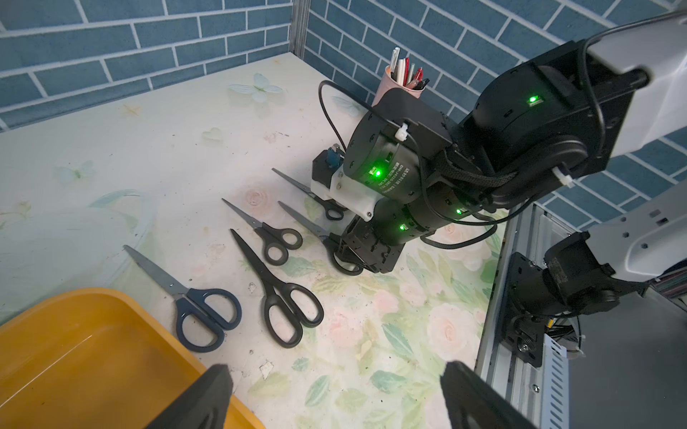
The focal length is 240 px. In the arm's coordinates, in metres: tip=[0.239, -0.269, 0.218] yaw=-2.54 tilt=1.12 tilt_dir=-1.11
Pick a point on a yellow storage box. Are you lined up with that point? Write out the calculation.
Yellow storage box: pixel (92, 352)
Going straight down, the gripper lands at: (283, 396)
Error right in the image ~ -0.188 m
Error up in the image ~ 0.031 m
Image right, in the arm's axes = (cos(yaw), sin(yaw)) = (cos(-2.54), sin(-2.54)) = (-0.824, -0.566)
Image up, in the arm's axes = (-sin(yaw), cos(yaw)) = (0.566, -0.824)
Move = error right * image right + error up * image up = -0.188 * (-0.824, -0.566) + 0.031 * (0.566, -0.824) = (0.172, 0.081) m
Target = tip + move = (0.239, -0.269) + (0.172, 0.081) = (0.411, -0.188) m
Distance to move = sqrt(0.172**2 + 0.081**2) = 0.190 m
Lined up (within 0.02 m)? 0.190 >= 0.02, so no
